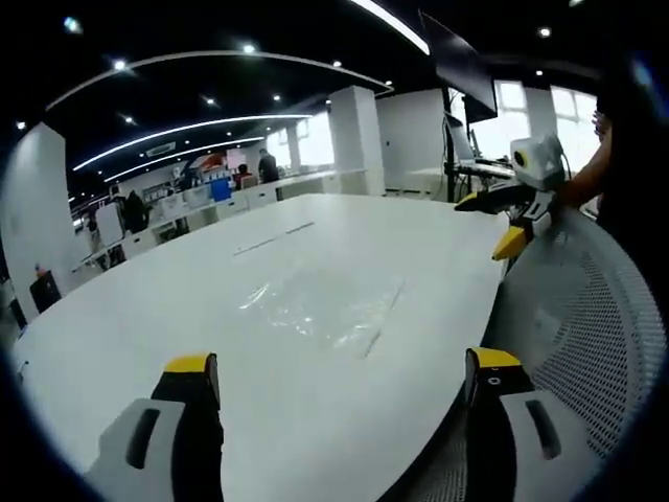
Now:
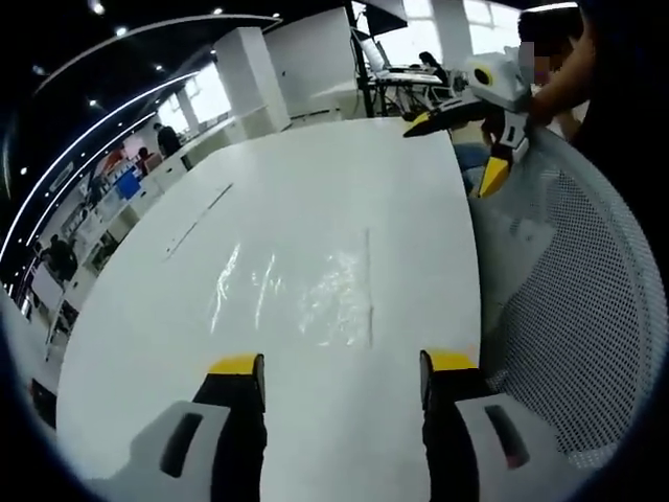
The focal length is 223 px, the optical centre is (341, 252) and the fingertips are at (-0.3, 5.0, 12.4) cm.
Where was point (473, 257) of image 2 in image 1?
[483, 320]
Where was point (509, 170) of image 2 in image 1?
[528, 241]
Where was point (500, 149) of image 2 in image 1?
[521, 220]
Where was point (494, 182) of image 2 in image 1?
[510, 246]
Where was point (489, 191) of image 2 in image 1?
[504, 254]
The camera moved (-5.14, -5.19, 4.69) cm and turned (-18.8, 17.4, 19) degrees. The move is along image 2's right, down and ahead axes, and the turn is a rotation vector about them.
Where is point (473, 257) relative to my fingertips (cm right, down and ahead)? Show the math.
Match in image 1: (483, 320)
Lens distortion: too large to triangulate
Estimated depth ≈ 24.2 cm
Right of the camera ≈ 16.4 cm
Down from the camera ≈ 0.7 cm
From the fingertips = (right, down, depth) - fingertips = (16.4, 0.7, 24.2) - (-0.3, 5.0, 12.4) = (16.7, -4.3, 11.8) cm
If I closed now, would that point be between the fingertips? no
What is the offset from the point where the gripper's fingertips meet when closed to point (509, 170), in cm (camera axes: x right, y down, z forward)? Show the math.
Match in image 1: (528, 241)
Lens distortion: large, but it has little effect on this depth
Without the rotation = (528, 241) rotated by (18.8, -17.4, -19) degrees = (424, 126)
Disparity in x = 424 - 509 = -85 px
Pixels from centre = 424 - 341 = 83 px
Depth = (focal length * move right - pixels from centre * move ahead) / disparity = (223 * (-5.14) - 83 * 4.69) / (-85) = (-1146.22 - 389.27) / (-85) = -1535.49 / (-85) = 18.1 cm
Right of the camera ≈ 18.6 cm
Down from the camera ≈ -9.0 cm
From the fingertips = (right, down, depth) - fingertips = (18.6, -9.0, 18.1) - (-0.3, 5.0, 12.4) = (18.9, -14.0, 5.7) cm
If I closed now, would that point be between the fingertips? no
